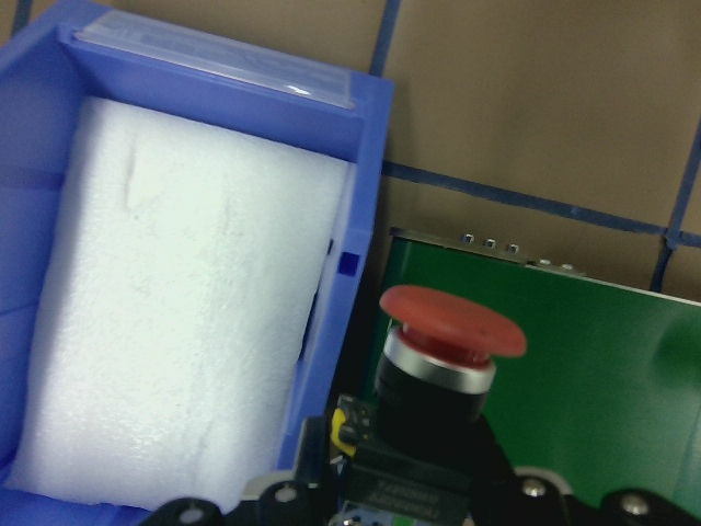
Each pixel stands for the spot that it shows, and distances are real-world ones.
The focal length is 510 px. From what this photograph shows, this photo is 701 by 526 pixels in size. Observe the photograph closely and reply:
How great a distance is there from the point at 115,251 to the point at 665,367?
13.86 inches

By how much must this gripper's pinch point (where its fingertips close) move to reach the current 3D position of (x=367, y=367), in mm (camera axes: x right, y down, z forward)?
(-4, 5, 147)

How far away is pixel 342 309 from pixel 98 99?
0.711 ft

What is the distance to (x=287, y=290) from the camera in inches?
13.10

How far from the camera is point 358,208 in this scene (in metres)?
0.234

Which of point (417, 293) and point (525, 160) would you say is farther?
point (525, 160)

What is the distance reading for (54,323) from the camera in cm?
32.3

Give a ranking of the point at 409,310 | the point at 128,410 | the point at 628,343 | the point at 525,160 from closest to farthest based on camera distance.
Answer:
the point at 409,310
the point at 628,343
the point at 128,410
the point at 525,160

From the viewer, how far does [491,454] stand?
0.131 metres

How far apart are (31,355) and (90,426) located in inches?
2.33

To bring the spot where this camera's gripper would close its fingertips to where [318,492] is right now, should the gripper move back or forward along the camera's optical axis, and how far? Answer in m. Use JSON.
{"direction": "back", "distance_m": 0.039}

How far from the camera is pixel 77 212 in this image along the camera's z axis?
320 millimetres

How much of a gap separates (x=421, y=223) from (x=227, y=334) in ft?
0.510

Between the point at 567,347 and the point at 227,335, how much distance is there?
0.702ft

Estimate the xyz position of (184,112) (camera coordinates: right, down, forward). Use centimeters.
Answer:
(-10.6, -9.6, 32.0)

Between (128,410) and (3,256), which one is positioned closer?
(3,256)

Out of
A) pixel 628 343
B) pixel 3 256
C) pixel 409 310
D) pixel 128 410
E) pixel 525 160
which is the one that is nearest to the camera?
pixel 409 310

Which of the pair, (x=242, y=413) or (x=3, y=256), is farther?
(x=242, y=413)

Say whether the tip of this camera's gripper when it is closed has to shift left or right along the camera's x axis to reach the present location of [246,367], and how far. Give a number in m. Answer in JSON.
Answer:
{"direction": "left", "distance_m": 0.083}

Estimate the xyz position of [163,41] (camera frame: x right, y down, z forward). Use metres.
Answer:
(-0.109, -0.128, 0.290)

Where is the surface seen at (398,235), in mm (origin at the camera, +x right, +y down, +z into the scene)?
(26, -17, 297)

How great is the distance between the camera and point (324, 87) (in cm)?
29.5

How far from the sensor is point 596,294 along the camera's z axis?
306mm

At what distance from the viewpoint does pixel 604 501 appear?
0.107 m

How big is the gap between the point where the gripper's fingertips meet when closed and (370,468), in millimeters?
30

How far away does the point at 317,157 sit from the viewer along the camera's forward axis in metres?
0.328

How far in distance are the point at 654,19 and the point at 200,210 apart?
0.348 m
